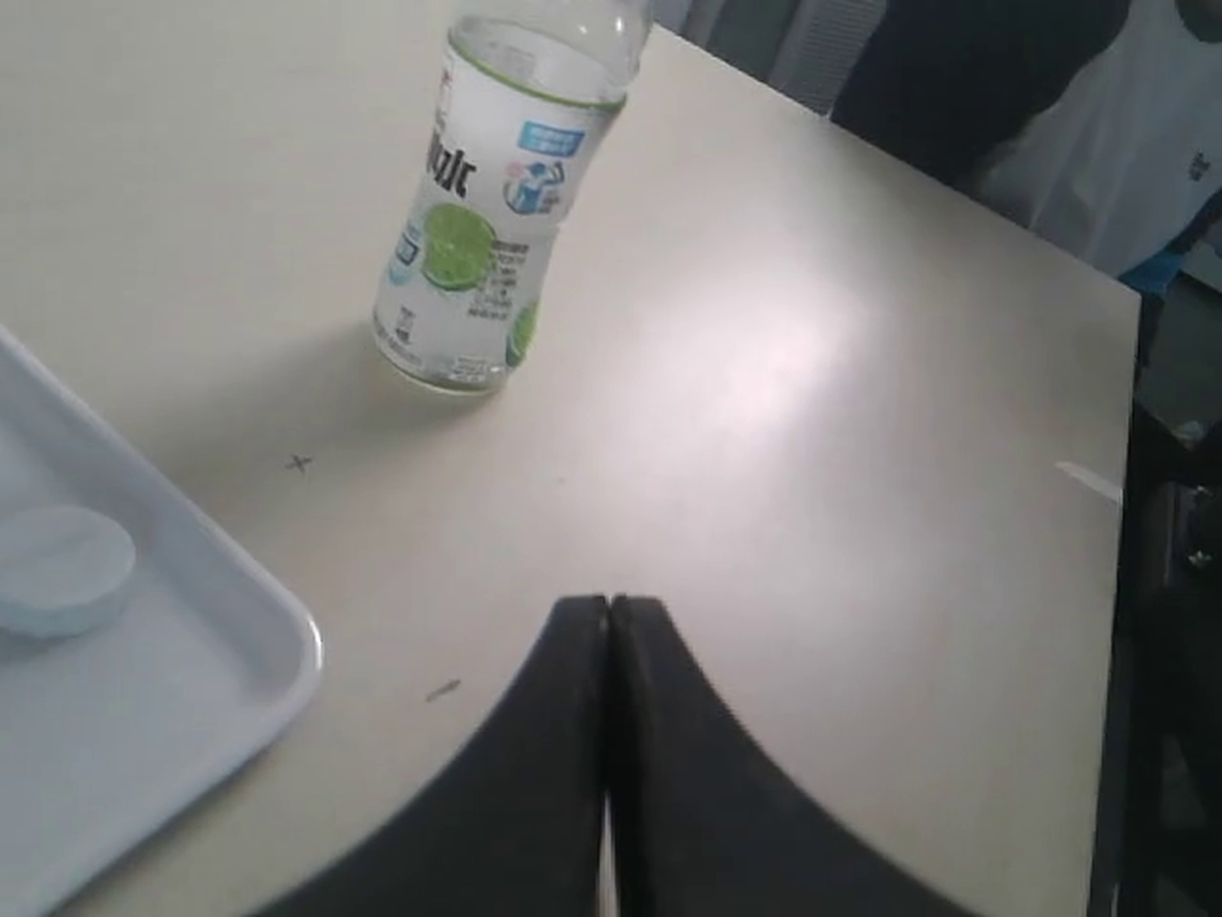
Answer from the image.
**Question:** Turn the picture a quarter turn clockwise: would the lime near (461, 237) be above or below the white bottle cap near (65, 554)?
**Answer:** below

**Question:** With x set to the lime's center column, would img[:, x:] contain the white bottle cap near (65, 554)'s center?
**Answer:** no

